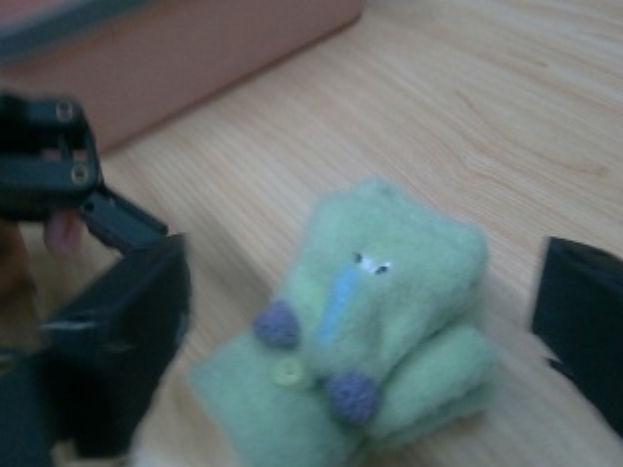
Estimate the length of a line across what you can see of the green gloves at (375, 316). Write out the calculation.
Real size ≈ 10.7 cm
Edges: (200, 402), (485, 263)
Size in pixels = √((485 − 200)² + (402 − 263)²) = 317 px
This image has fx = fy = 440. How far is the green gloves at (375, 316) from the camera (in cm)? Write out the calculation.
Depth = focal length × real size / size in pixels = 440 × 10.7 / 317 = 14.9 cm
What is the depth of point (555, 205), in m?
0.21
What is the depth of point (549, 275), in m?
0.09
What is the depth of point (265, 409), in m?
0.14
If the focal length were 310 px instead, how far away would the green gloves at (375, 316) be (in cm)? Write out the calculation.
Depth = focal length × real size / size in pixels = 310 × 10.7 / 317 = 10.5 cm
